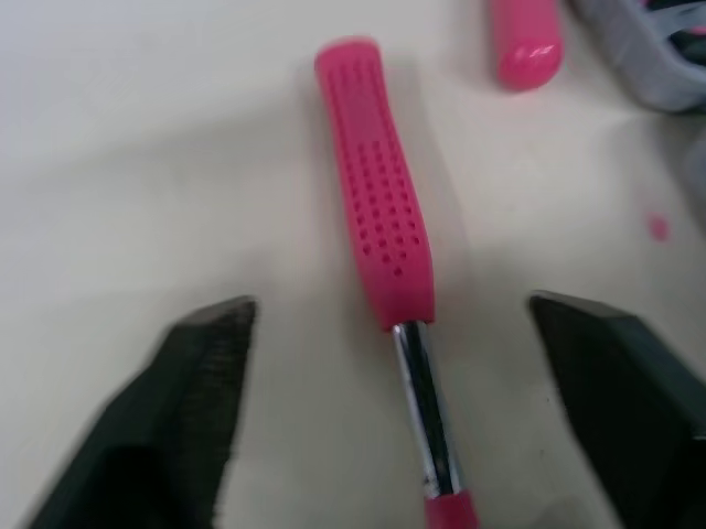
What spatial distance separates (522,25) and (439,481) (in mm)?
140

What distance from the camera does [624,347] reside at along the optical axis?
0.221 ft

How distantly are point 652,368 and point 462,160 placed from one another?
0.102m

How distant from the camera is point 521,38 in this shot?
0.139 meters

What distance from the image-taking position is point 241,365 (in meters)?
0.091

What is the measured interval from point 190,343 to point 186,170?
99 millimetres

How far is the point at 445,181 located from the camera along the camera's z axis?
0.486 feet

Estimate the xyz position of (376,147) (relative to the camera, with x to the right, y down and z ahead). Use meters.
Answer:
(0.007, -0.038, 0.135)

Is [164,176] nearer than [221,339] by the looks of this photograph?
No

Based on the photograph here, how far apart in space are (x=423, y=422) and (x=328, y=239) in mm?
64

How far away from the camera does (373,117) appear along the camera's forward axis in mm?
138

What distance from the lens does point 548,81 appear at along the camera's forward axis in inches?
5.78

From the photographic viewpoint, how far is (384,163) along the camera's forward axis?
0.429 feet

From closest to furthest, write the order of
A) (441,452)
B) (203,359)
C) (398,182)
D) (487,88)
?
(203,359)
(441,452)
(398,182)
(487,88)

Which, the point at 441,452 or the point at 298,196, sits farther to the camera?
the point at 298,196

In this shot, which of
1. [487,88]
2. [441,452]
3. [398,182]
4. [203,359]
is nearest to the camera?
[203,359]

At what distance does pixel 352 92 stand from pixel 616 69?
9.4cm

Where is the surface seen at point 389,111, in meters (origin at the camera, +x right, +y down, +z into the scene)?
(0.012, -0.051, 0.142)

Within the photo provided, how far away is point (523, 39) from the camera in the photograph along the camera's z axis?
0.139 metres

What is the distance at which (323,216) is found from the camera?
145 mm

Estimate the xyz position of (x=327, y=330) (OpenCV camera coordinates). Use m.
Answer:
(-0.008, 0.019, 0.129)

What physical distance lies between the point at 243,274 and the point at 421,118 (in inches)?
3.33

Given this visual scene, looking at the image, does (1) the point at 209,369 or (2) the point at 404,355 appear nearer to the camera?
(1) the point at 209,369
